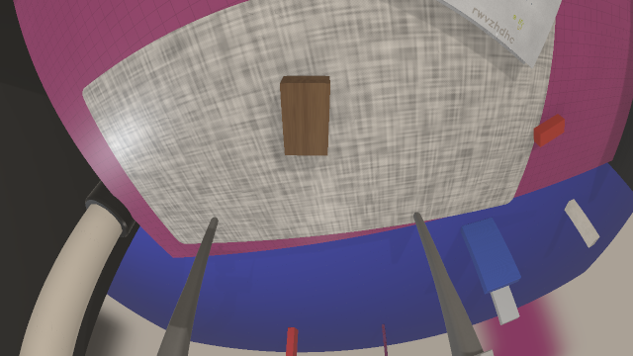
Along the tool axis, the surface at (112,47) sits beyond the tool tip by 0.107 m.
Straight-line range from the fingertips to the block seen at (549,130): 0.263 m.
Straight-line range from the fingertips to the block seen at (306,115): 0.081 m.
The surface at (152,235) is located 0.330 m from the end effector's fingertips.
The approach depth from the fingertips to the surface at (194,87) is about 0.102 m.
